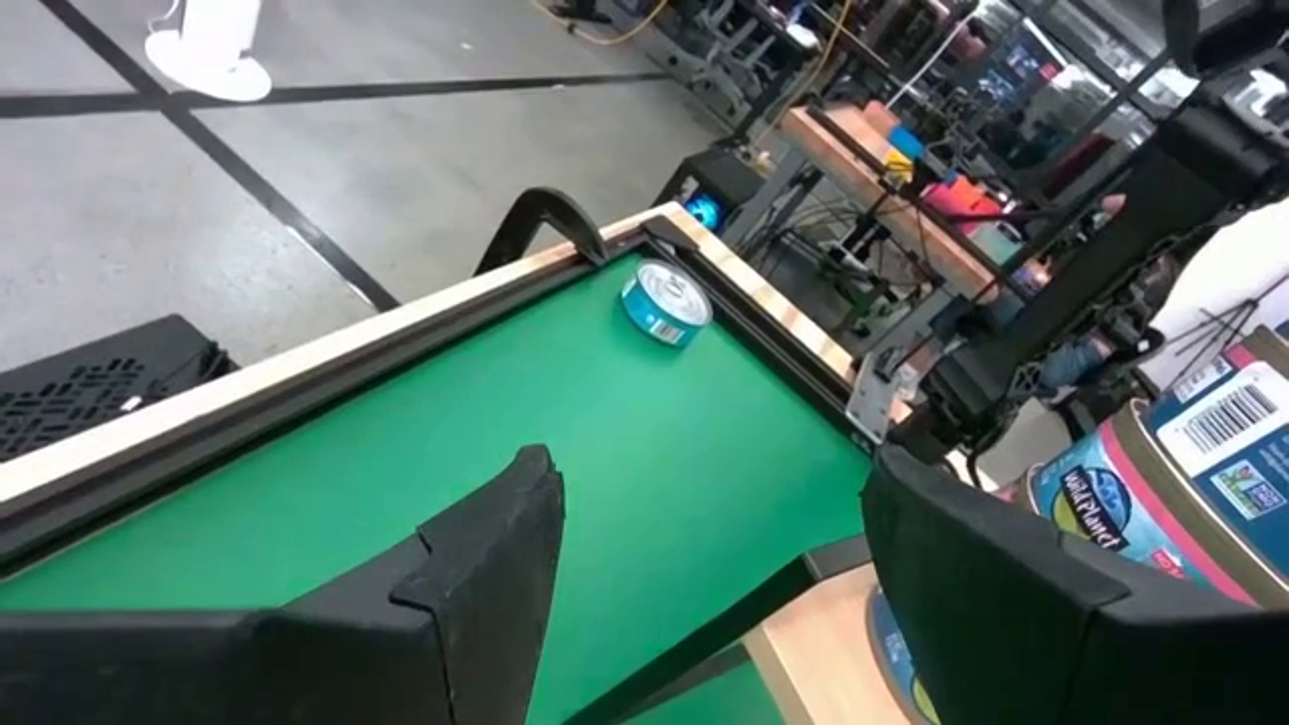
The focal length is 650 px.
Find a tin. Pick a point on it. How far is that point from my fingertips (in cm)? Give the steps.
Where the fingertips would meet: at (711, 482), depth ≈ 11.0 cm
Tin: at (661, 303), depth ≈ 59.7 cm
Forward = object depth − fingertip depth = 59.7 − 11.0 = 48.7 cm
Right of the fingertips ≈ 0.0 cm
Down from the fingertips ≈ -7.9 cm
Distance = √(forward² + right² + down²) = √(48.7² + 0.0² + (-7.9)²) = 49.3 cm
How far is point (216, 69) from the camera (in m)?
1.83
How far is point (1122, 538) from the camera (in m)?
0.20
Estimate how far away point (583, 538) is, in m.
0.41
